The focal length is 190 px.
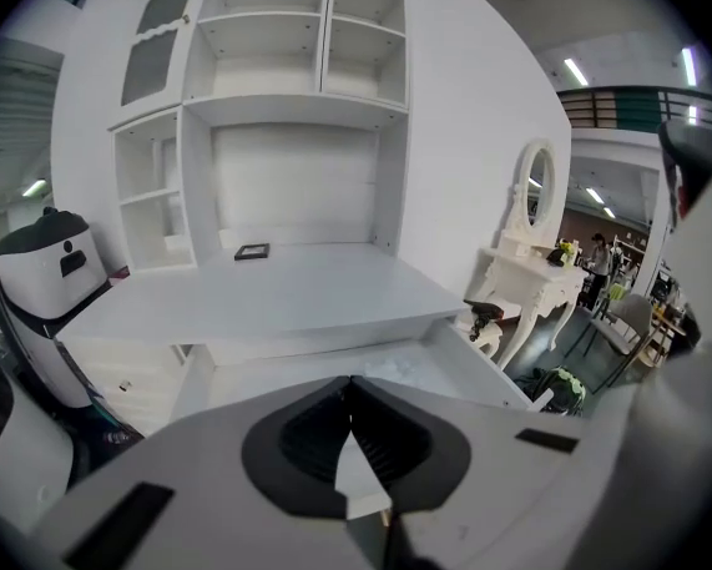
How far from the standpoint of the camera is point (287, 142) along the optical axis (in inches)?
24.49

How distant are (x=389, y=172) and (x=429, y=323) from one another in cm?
56.8

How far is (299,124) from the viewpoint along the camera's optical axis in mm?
600

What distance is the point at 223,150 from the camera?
0.560 metres

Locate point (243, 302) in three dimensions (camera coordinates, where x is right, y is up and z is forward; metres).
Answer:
(-0.227, -0.035, 0.343)

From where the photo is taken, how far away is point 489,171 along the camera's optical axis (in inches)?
34.64

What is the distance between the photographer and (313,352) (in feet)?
1.236

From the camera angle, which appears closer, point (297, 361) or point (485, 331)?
point (297, 361)

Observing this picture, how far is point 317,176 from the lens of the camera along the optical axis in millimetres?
715

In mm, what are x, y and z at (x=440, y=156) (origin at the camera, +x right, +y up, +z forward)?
(423, 631, 787)

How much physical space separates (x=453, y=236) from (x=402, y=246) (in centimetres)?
33.4

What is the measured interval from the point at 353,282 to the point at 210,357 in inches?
14.29

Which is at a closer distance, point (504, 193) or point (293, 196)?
point (293, 196)

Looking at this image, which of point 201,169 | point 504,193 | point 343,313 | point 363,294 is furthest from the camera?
point 504,193

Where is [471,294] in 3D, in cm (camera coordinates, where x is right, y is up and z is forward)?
(85.3, -7.1, 127.4)

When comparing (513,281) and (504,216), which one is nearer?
(513,281)

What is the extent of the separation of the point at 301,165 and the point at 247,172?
0.731ft

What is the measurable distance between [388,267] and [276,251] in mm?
419

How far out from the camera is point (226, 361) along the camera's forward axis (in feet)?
1.060

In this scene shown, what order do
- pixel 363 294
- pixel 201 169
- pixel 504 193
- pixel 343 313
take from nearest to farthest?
1. pixel 343 313
2. pixel 363 294
3. pixel 201 169
4. pixel 504 193

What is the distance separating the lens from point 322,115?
52.2 centimetres

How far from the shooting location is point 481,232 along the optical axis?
3.459 feet

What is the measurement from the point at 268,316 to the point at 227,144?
2.487ft
